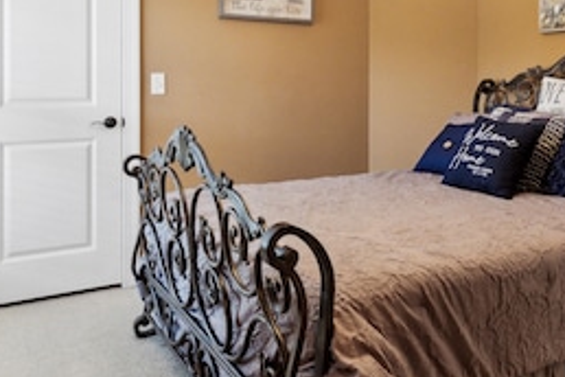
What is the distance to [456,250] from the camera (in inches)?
74.8

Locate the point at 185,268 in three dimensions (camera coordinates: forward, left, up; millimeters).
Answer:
(2435, 333, -274)

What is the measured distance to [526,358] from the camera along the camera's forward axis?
1860mm

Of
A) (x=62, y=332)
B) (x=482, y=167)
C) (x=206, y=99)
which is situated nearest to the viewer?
(x=482, y=167)

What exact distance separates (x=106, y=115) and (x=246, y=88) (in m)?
0.87

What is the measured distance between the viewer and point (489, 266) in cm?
182

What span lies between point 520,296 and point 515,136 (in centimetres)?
111

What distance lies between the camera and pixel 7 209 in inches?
145

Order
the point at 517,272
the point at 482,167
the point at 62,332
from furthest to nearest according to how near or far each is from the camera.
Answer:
the point at 62,332 > the point at 482,167 > the point at 517,272

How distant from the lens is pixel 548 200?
8.21 ft

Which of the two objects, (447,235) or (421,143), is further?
(421,143)

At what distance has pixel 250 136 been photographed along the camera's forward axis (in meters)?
4.18

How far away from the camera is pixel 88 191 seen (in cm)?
383

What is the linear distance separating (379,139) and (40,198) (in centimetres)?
222

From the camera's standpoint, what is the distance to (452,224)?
222 cm

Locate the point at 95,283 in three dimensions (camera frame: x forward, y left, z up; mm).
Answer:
(3915, 1028, -509)

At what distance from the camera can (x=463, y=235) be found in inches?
81.3

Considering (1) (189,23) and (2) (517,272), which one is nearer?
(2) (517,272)

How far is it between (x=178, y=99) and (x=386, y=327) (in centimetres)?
263

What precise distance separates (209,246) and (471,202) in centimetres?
115

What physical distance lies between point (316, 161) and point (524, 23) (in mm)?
1723

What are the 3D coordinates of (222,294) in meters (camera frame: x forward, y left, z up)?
(1.98, 0.16, -0.30)

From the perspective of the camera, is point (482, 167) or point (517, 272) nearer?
point (517, 272)
